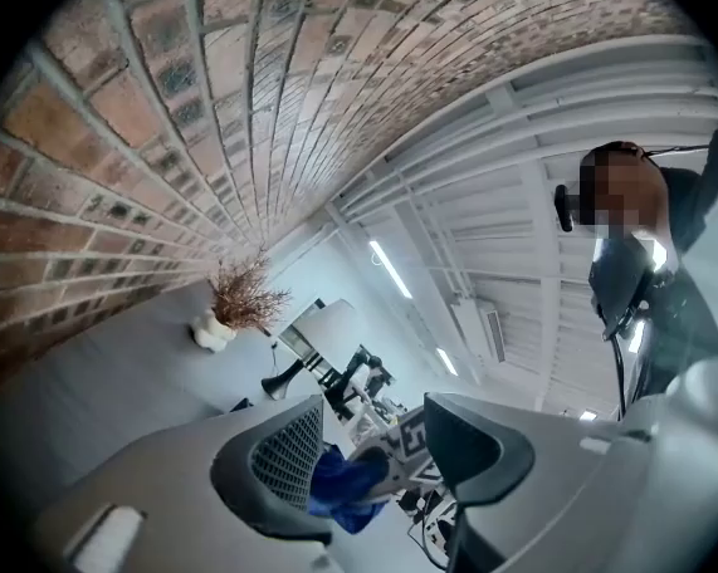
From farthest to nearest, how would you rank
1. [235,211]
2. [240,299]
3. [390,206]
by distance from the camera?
1. [390,206]
2. [235,211]
3. [240,299]

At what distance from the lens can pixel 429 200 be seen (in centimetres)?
216.6

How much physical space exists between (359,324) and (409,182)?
5.811 feet

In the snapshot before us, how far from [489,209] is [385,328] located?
3.413m

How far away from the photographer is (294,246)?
358.5cm

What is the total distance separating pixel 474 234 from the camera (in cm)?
204.4

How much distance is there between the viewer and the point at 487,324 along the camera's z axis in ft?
8.073

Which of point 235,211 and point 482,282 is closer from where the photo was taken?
point 235,211

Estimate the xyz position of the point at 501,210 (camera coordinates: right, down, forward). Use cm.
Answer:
(143.2, -79.8, 158.6)

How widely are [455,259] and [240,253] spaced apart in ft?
7.996

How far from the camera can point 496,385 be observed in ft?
11.747

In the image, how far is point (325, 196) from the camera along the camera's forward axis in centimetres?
222.7

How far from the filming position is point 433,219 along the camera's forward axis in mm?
2131

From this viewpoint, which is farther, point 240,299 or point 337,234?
point 337,234

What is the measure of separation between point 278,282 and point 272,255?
51.2 cm

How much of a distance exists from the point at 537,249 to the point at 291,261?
3653 mm

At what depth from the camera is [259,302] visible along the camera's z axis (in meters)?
0.438

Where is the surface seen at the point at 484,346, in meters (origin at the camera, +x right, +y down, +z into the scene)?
(2.200, 1.036, 2.843)

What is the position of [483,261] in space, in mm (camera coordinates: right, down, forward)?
(1613, -336, 2187)

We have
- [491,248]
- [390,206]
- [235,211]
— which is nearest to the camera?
[235,211]

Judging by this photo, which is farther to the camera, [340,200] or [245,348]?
[340,200]

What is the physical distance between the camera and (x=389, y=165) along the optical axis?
222.5cm

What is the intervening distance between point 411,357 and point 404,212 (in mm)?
3822
